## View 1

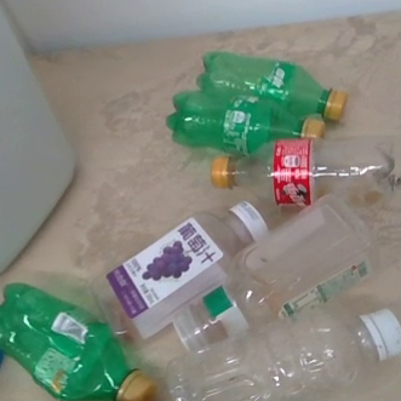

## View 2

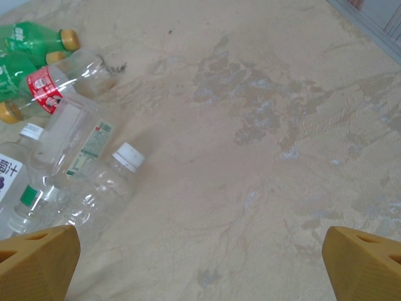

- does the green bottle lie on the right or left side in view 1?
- Right
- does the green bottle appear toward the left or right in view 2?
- Left
